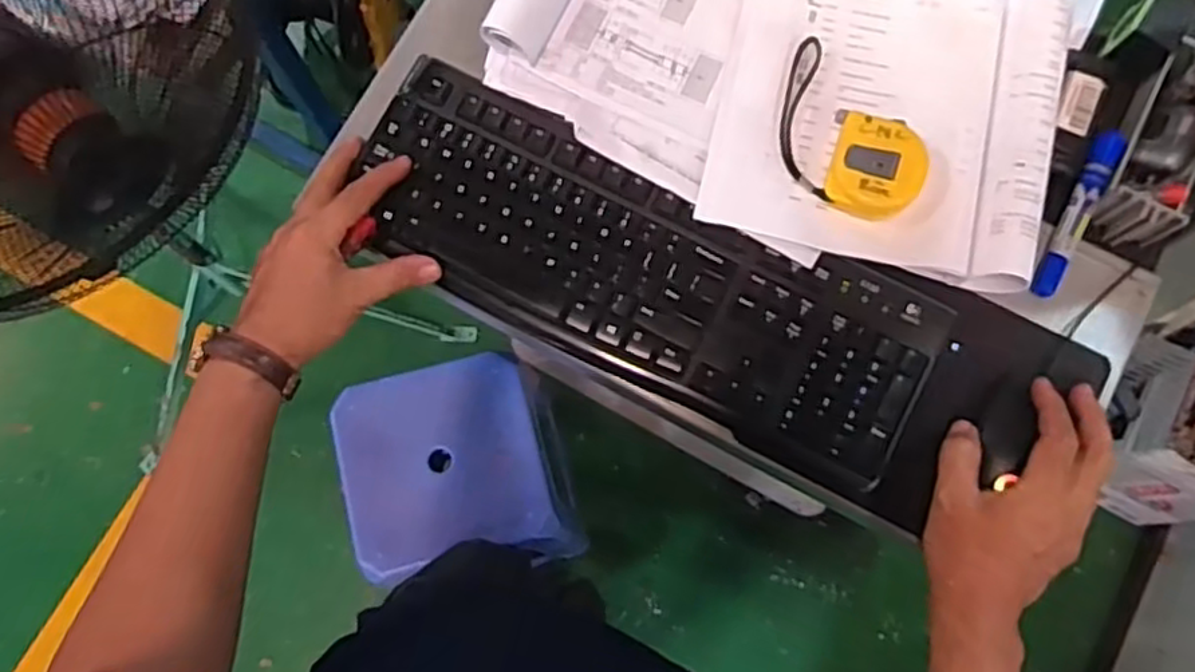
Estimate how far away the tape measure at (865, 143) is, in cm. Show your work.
Edges: (790, 67), (920, 192)
Real size ~ 13.1 cm
Size in the image = sqrt((920 - 790)**2 + (192 - 67)**2) = 180 px
Focal length ~ 830 px
Depth = focal length * real size / size in the image = 830 * 13.1 / 180 = 60.4 cm
